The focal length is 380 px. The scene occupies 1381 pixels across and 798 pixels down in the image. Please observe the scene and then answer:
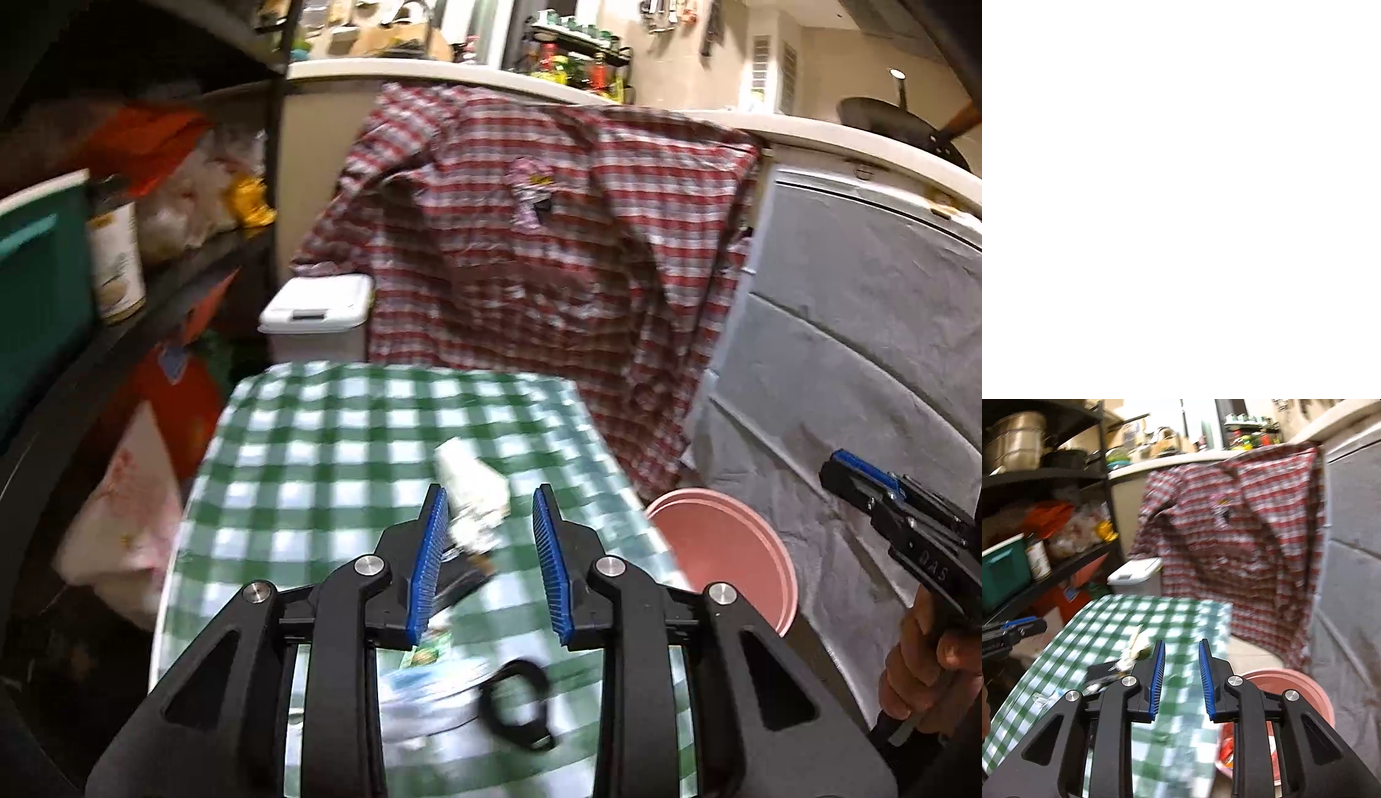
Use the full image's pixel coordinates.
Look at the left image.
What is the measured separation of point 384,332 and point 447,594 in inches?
26.04

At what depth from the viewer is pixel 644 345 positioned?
64.1 cm

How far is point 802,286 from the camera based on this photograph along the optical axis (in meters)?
0.389

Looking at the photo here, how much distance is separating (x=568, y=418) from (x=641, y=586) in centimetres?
43.3

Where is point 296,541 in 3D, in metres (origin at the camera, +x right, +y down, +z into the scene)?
(-0.169, 0.124, 0.280)

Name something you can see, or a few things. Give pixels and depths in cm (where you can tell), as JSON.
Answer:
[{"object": "red plaid shirt", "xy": [551, 246], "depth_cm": 68.7}, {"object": "pale bag", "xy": [123, 510]}, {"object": "black wrapper", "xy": [460, 578], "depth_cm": 27.2}, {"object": "pink bucket", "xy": [724, 540], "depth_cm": 45.4}, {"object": "crumpled white paper", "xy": [471, 485], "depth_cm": 33.1}, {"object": "white lidded bin", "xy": [319, 307], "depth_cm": 60.0}]

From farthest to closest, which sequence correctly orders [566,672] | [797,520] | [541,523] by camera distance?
1. [797,520]
2. [566,672]
3. [541,523]

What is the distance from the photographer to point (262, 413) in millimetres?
397

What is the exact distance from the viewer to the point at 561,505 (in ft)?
1.209

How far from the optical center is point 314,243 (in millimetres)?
682

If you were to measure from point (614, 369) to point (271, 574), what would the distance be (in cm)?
71.0

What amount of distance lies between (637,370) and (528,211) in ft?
1.213

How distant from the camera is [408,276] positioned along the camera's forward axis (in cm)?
79.7

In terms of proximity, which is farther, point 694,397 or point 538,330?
point 538,330

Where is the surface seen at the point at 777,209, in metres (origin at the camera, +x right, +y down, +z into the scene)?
(0.444, -0.295, 0.405)

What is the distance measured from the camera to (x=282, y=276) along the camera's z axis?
2.375 ft

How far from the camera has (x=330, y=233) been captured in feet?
2.206

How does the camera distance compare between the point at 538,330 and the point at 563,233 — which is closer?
the point at 563,233
